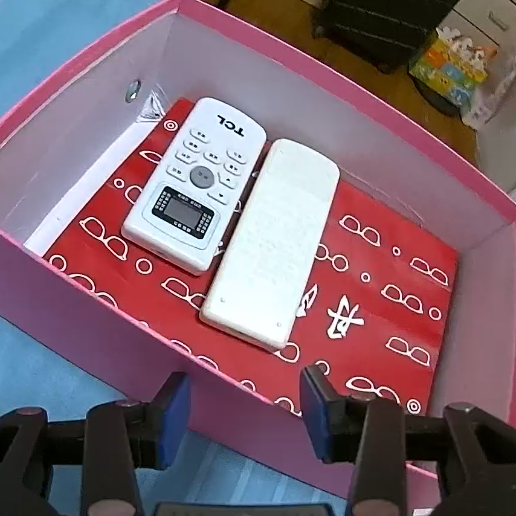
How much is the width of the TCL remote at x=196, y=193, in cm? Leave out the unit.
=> 5.7
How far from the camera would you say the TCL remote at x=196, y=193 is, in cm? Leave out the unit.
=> 27.3
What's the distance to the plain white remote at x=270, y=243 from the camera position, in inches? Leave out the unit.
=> 10.8
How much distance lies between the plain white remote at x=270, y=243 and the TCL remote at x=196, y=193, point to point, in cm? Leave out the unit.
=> 5.5
